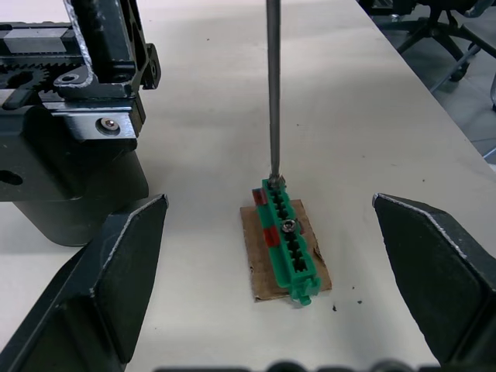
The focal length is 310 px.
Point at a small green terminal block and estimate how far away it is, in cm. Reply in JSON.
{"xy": [295, 271], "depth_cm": 10.0}
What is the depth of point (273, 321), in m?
0.100
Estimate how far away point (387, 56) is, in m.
0.222
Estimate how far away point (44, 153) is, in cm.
7.6
